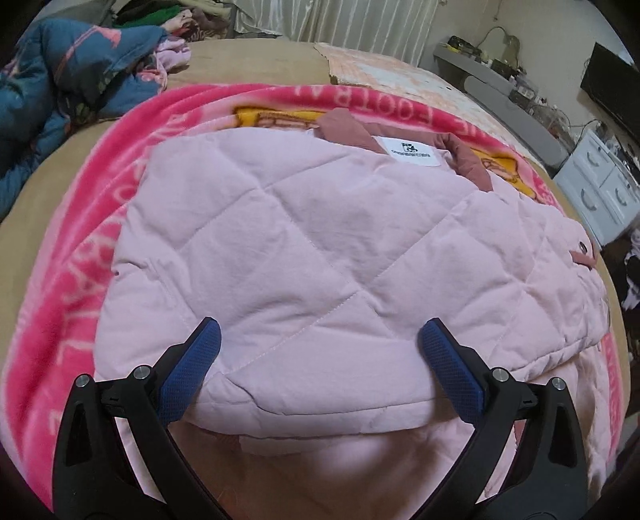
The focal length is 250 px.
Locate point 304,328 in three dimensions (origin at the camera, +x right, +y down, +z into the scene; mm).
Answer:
(-6, 31, 100)

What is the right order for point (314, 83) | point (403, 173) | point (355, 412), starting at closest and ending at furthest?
point (355, 412) → point (403, 173) → point (314, 83)

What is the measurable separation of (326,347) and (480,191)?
0.509ft

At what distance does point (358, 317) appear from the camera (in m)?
0.10

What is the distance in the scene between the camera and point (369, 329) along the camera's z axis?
101mm

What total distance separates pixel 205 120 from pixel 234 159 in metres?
0.21

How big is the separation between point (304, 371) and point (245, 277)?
0.157 ft

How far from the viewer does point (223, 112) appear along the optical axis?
11.31 inches

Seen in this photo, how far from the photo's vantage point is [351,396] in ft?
0.27

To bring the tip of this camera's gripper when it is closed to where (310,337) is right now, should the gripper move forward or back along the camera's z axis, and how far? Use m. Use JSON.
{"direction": "back", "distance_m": 0.033}

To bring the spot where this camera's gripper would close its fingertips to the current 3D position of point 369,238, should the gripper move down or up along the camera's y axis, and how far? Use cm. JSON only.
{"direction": "up", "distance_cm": 4.3}

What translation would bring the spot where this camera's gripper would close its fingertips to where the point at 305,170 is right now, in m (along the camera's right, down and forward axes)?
(-0.007, -0.082, 0.002)

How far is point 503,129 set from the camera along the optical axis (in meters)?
0.67

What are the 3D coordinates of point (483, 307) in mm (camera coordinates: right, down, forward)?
(84, 27, 104)

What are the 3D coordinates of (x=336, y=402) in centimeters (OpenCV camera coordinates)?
(0.6, 5.6, 8.2)

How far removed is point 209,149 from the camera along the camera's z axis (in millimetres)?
137

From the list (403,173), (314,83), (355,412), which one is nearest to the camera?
(355,412)

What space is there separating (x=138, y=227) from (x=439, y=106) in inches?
29.72

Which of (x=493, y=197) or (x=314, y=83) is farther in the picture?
(x=314, y=83)

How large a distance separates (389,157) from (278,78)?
0.50m

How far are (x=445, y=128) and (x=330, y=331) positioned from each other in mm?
465

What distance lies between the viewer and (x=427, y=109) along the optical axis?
1.242 feet

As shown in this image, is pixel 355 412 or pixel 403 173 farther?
pixel 403 173

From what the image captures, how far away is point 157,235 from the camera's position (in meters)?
0.11

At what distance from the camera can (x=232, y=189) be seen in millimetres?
123

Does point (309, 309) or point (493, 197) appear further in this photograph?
point (493, 197)

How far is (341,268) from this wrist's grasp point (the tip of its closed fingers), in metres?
0.04
